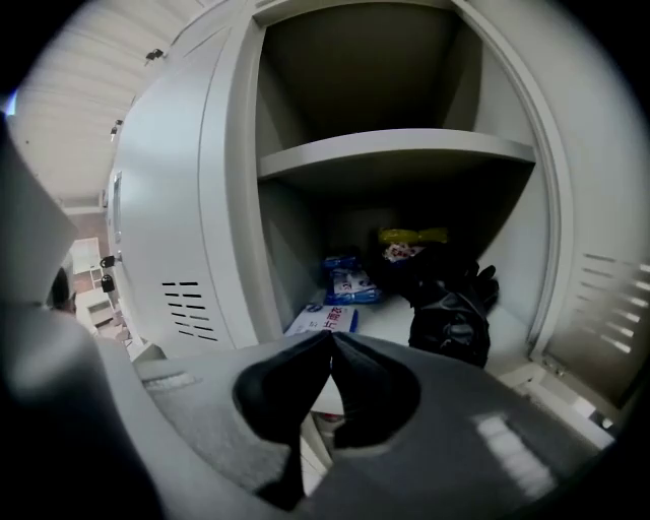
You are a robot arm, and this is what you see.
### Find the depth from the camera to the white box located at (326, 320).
0.192 meters.

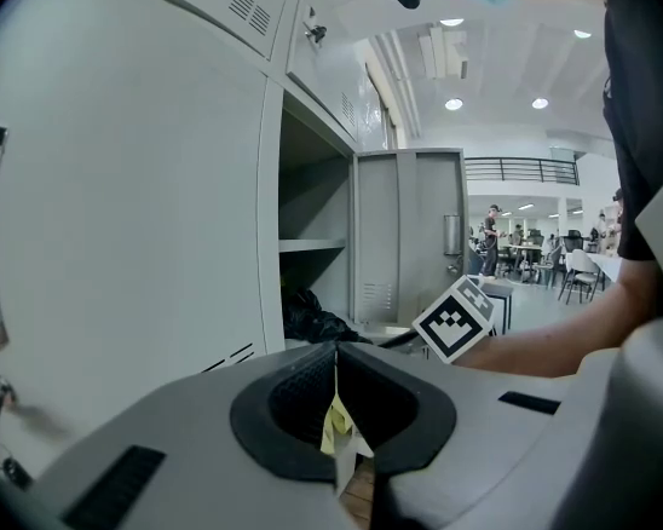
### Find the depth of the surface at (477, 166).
3.397 meters.

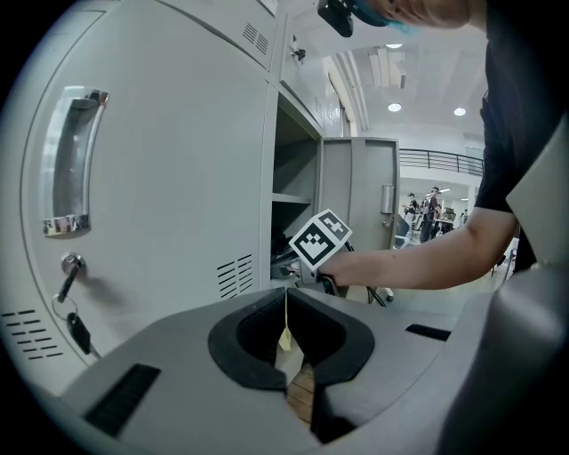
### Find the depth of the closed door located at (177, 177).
0.098 meters.

